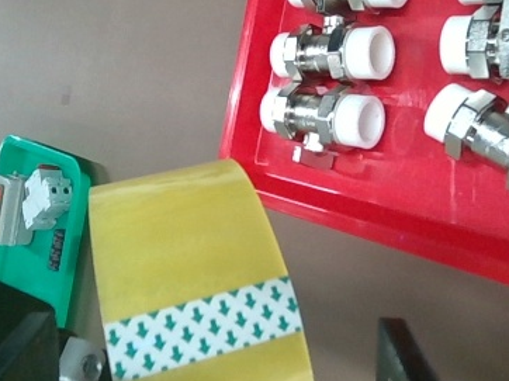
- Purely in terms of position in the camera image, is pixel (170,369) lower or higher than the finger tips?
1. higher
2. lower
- 2.
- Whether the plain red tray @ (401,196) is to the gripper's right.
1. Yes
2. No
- 1.
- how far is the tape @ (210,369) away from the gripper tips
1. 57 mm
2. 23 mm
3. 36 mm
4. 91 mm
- 2.
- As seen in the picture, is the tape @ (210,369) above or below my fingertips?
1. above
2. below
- 2.
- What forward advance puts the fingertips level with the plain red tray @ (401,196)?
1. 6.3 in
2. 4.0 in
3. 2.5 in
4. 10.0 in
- 4.
